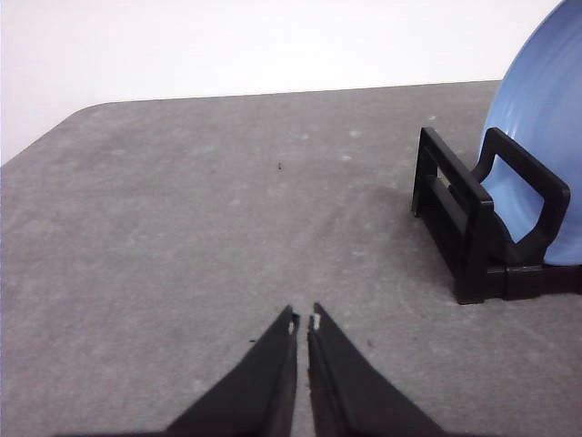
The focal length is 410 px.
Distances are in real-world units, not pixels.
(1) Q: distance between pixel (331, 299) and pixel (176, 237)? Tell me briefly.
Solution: 158 millimeters or so.
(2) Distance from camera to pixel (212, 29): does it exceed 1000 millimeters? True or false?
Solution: False
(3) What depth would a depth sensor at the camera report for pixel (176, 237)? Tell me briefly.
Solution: Around 369 millimeters.
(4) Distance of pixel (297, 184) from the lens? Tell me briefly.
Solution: 438 millimeters from the camera.
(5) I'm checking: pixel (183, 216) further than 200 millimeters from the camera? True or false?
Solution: True
